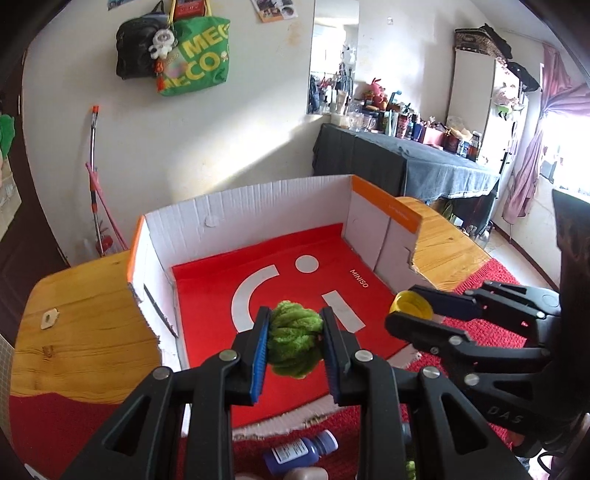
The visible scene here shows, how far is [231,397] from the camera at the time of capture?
0.062 m

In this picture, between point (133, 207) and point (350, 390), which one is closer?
point (350, 390)

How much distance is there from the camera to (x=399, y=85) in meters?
1.109

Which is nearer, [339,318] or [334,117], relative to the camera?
[339,318]

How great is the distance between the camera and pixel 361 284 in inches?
11.11

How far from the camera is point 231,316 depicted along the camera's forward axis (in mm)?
240

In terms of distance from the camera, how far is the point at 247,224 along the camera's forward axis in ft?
0.884

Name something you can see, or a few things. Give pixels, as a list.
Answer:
- green tote bag [195, 63]
- bright curtained window [561, 140]

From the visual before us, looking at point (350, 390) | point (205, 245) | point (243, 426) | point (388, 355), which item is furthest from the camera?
point (205, 245)

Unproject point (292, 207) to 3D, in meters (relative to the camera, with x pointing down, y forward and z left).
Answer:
(-0.061, 0.280, 0.004)

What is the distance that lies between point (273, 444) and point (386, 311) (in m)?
0.191

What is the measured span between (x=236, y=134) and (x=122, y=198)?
2.541 ft

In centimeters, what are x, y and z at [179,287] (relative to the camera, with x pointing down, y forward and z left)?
(4.1, 26.2, 15.0)

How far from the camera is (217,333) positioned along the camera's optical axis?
22.2cm

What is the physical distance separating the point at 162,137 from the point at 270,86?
63.2 centimetres

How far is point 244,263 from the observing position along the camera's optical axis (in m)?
0.296

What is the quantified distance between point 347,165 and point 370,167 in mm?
176

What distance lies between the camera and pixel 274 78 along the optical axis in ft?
3.003
